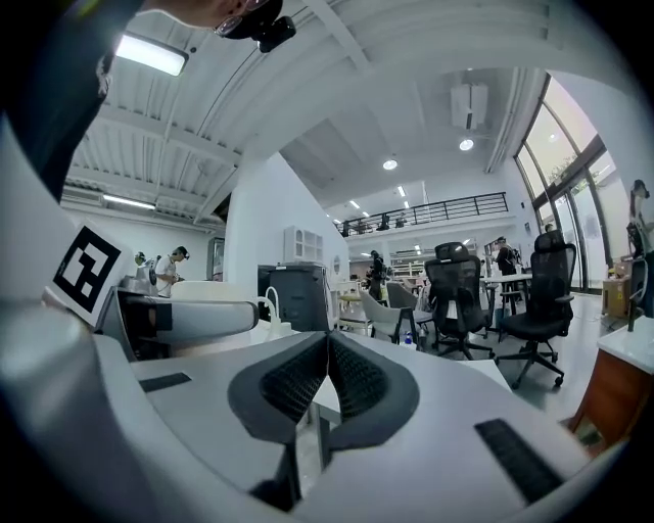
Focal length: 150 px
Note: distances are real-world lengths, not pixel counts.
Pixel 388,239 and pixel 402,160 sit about 330cm from each other.
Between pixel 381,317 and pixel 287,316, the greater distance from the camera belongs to pixel 287,316.
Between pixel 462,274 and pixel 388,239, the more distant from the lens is pixel 388,239.
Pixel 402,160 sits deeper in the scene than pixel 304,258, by 223cm.
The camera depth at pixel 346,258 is 515cm.
